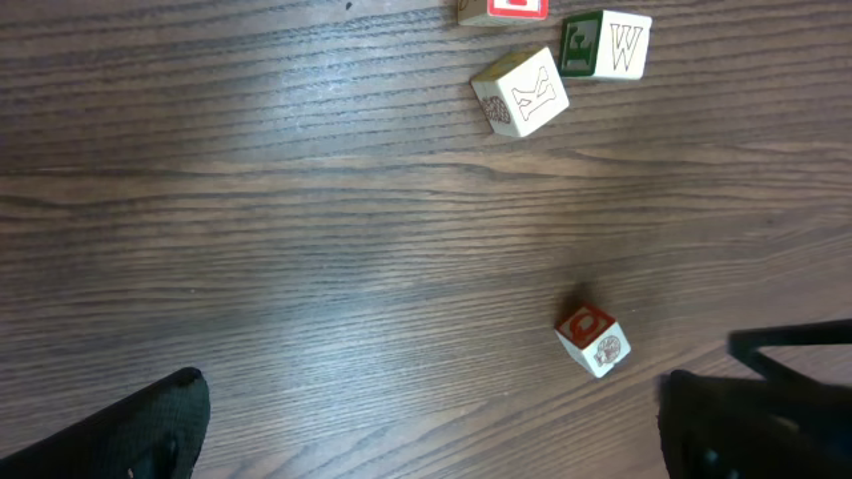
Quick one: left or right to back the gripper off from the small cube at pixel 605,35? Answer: Left
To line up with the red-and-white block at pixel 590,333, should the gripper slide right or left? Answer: Right
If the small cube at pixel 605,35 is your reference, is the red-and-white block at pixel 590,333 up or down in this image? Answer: Down
